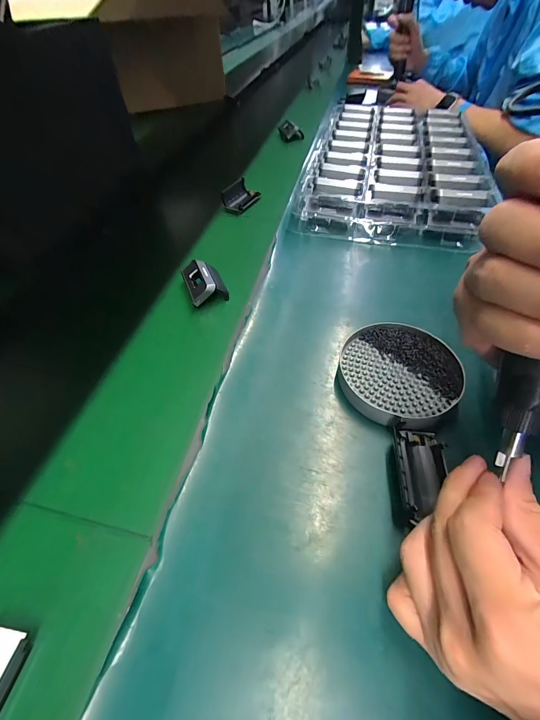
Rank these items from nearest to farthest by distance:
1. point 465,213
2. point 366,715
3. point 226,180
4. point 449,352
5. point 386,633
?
point 366,715 < point 386,633 < point 449,352 < point 465,213 < point 226,180

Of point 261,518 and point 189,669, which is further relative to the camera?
point 261,518

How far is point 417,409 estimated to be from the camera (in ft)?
0.948

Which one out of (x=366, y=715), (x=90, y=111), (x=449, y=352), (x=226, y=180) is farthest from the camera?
(x=226, y=180)

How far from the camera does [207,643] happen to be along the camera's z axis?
0.653 ft

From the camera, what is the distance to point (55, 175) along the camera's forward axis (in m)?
0.923

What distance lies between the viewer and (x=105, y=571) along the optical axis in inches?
9.30

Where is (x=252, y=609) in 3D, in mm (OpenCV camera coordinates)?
(-11, 165, 211)

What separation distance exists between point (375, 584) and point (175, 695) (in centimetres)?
13.7

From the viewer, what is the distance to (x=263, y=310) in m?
0.391

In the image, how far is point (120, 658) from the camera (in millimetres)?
194

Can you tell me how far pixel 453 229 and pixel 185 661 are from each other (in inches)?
21.82

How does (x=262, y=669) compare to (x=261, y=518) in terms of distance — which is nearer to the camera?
(x=262, y=669)

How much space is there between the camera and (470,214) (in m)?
0.449

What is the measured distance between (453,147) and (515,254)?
1.929 ft

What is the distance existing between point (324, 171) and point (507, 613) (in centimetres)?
57.0

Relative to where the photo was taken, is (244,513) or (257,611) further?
(244,513)

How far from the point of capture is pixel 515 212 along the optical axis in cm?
14.4

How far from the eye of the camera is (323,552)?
0.762 ft

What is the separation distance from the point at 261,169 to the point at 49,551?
0.897 metres

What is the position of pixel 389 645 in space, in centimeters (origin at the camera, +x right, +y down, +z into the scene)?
(7.5, 17.8, 19.9)

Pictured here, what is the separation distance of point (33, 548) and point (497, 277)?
0.360m

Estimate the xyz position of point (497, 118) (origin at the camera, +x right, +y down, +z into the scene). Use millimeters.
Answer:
(486, -517, 680)
